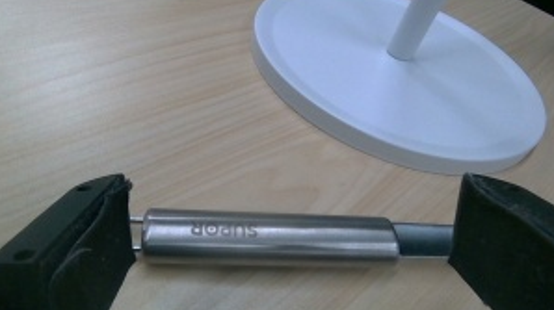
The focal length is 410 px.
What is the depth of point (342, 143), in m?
0.224
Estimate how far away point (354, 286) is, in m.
0.164
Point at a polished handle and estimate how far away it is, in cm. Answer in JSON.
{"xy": [268, 234], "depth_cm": 15.6}
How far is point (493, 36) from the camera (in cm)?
37.5
